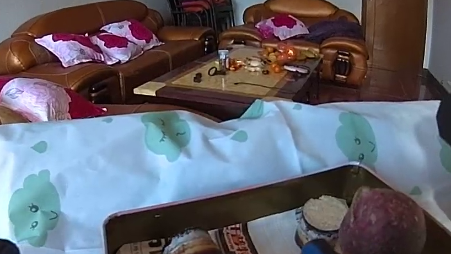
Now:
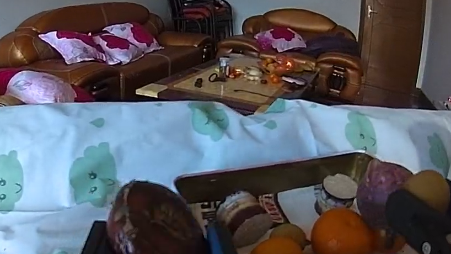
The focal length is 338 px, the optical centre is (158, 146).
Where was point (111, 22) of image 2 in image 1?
[108, 21]
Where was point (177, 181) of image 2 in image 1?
[109, 221]
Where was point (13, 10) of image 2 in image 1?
[8, 16]
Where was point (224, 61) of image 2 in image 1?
[223, 54]
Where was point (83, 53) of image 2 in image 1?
[80, 54]
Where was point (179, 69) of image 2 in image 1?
[180, 64]
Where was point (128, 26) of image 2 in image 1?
[126, 24]
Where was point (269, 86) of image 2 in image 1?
[271, 77]
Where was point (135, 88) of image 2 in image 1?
[133, 87]
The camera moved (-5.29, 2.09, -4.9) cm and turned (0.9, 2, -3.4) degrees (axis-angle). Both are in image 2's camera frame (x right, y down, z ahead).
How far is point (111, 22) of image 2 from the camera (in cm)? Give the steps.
In image 1: (108, 21)
Lens distortion: too large to triangulate
Depth by eye ≈ 307.1 cm
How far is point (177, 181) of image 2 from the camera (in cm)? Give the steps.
In image 1: (109, 221)
Lens distortion: small
Without the rotation = (109, 221) rotated by (-0.9, -2, 3.4) degrees = (92, 224)
Disparity in x = 92 - 177 = -85 px
Pixels from centre = 92 - 158 = -66 px
Depth = (focal length * move right - pixels from centre * move ahead) / disparity = (338 * (-5.29) - (-66) * (-4.9)) / (-85) = (-1788.02 - 323.4) / (-85) = -2111.42 / (-85) = 24.8 cm
